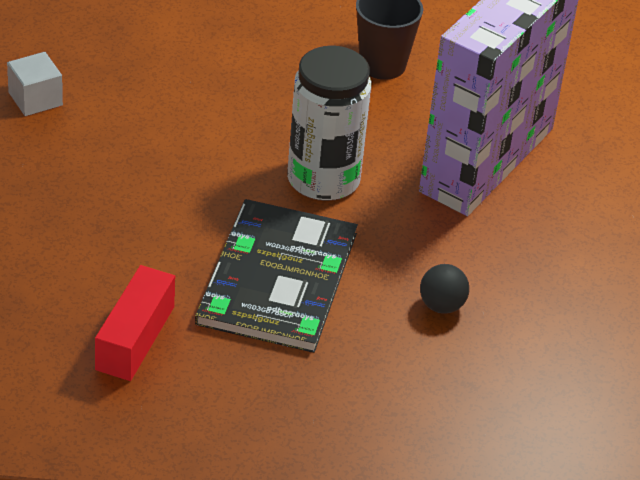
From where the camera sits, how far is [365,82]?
196.2cm

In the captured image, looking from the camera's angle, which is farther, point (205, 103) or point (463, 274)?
point (205, 103)

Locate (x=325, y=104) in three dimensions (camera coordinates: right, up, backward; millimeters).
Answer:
(5, 133, -1955)

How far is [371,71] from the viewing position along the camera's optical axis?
219.5 cm

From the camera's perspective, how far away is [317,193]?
6.679 ft

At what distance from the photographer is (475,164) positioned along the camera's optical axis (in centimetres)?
199.8

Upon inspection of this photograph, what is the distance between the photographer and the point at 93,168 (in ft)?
6.759

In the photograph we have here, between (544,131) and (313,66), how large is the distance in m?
0.305

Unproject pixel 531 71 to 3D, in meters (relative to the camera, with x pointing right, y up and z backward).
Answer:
(0.214, 0.170, -2.013)

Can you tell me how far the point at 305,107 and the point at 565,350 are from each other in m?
0.350

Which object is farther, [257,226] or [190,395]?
[257,226]

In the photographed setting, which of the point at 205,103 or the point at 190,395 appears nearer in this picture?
the point at 190,395

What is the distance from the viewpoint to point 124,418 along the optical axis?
181.7 cm

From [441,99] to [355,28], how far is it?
0.315m

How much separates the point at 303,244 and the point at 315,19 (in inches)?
15.22

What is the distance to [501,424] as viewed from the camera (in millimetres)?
1844

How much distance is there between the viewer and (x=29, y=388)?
6.021 feet

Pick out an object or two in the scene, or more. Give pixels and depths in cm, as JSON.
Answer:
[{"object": "box", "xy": [493, 95], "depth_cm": 194.9}, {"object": "book", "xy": [277, 275], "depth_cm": 194.6}]
